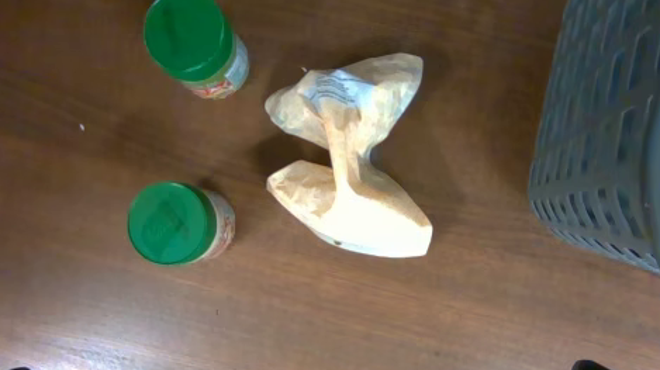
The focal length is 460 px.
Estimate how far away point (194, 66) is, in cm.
35.2
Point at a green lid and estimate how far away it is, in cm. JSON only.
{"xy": [187, 26], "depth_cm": 35.3}
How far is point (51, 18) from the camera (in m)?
0.453
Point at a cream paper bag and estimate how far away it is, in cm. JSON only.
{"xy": [341, 110], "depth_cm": 36.3}
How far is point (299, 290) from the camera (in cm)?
43.0
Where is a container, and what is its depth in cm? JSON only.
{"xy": [646, 217], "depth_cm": 13.9}
